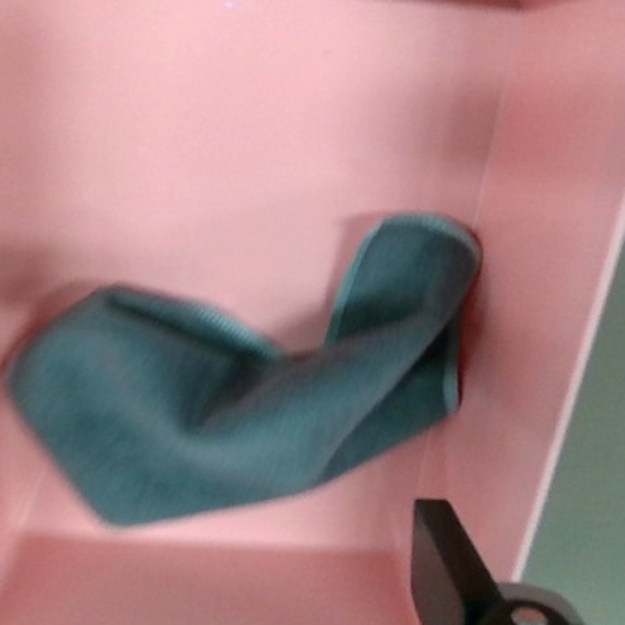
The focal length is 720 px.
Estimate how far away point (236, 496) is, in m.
0.343
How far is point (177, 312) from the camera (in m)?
0.333
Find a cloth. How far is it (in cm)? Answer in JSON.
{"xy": [253, 400], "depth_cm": 31.7}
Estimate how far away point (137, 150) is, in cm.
31.0
